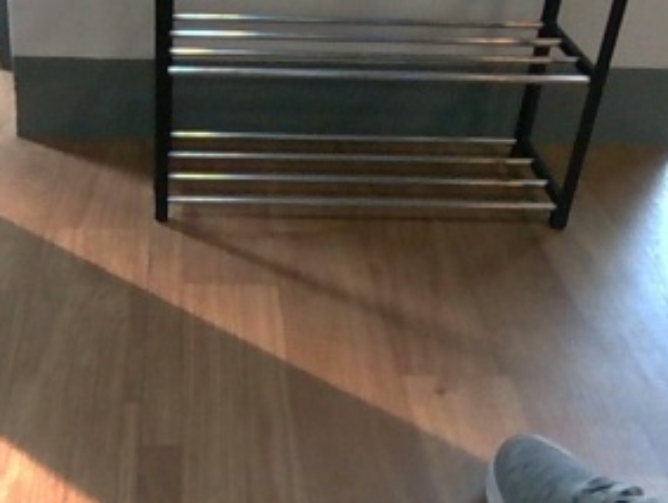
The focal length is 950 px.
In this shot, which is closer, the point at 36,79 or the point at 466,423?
the point at 466,423

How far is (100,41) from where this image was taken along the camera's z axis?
1.226m

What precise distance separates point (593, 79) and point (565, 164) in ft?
0.586

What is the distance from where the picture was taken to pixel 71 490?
72.3cm

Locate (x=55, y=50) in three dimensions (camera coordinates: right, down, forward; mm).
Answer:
(-369, -267, 1219)

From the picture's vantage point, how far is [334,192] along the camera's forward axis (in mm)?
1184

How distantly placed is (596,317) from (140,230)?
49.5 cm

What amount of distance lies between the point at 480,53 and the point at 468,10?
59mm

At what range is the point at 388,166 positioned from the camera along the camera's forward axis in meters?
1.260

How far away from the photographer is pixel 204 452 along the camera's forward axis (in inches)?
30.55

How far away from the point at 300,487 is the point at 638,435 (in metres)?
0.306

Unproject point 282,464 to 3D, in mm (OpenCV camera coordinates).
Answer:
(-44, 175, 775)

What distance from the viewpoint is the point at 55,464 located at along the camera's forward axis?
742 millimetres

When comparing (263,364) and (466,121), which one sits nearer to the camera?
(263,364)

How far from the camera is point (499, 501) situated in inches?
29.17

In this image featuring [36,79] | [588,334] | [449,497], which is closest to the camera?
[449,497]

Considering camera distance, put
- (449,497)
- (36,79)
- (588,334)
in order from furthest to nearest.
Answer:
(36,79)
(588,334)
(449,497)

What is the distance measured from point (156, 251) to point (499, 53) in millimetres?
576

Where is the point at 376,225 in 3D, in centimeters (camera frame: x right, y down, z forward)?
(4.6, -3.0, 111.5)

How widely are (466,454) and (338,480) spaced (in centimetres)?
11.6

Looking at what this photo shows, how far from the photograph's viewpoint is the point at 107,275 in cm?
97.1

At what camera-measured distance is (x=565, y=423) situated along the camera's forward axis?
85.9 centimetres
